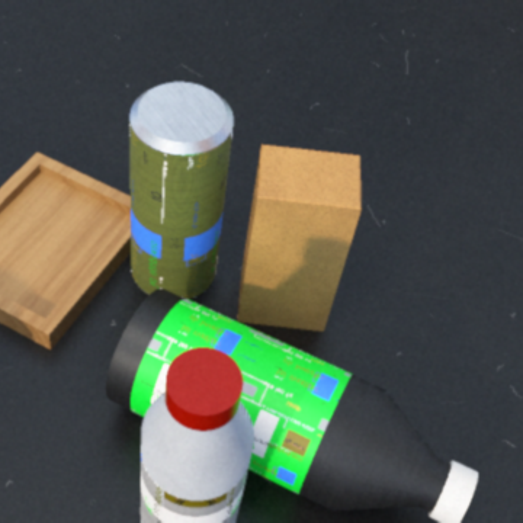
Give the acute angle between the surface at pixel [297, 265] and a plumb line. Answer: 0 deg
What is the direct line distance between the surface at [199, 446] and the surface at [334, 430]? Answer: 3.8 inches
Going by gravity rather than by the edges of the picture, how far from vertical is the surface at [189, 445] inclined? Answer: 21 deg
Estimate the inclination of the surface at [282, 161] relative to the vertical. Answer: 90 deg
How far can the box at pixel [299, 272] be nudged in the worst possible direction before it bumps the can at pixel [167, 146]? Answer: 0.6 inches
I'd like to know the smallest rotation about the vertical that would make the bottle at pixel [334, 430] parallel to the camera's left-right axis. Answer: 25 deg
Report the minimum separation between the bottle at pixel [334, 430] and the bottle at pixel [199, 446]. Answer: 0.2 inches
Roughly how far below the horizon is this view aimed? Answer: 51 deg
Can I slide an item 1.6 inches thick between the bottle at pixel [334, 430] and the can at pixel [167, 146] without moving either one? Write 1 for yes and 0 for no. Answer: 0
